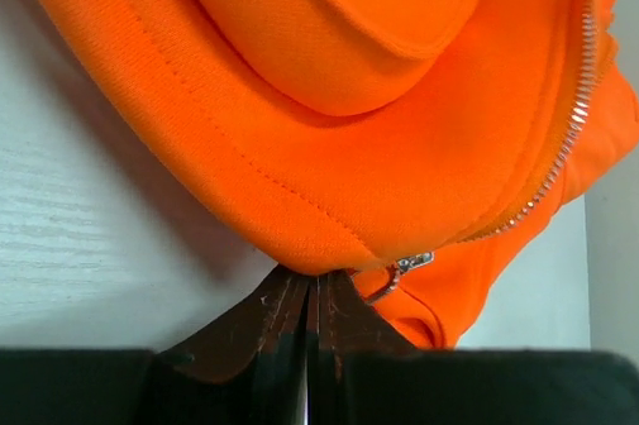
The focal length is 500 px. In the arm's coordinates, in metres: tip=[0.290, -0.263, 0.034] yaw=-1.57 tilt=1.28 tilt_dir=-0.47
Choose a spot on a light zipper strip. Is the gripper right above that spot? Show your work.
Light zipper strip: pixel (583, 89)
Spot straight below the gripper: (310, 266)
Gap right in the image ≈ 0.046 m
Gap up in the image ≈ 0.055 m
Image right, in the arm's axes = (cos(yaw), sin(yaw)) = (cos(-1.57), sin(-1.57)) = (0.001, -1.000)
Image up, in the arm's axes = (-sin(yaw), cos(yaw)) = (1.000, 0.001)
Move = gap right × image right + gap up × image up = 0.046 × (0.001, -1.000) + 0.055 × (1.000, 0.001) = (0.055, -0.046) m
New position = tip + move = (0.290, -0.263) + (0.055, -0.046) = (0.345, -0.309) m
Length of the move = √(0.055² + (-0.046)²) = 0.072 m
Lined up (within 0.02 m)? 0.072 ≥ 0.02, so no
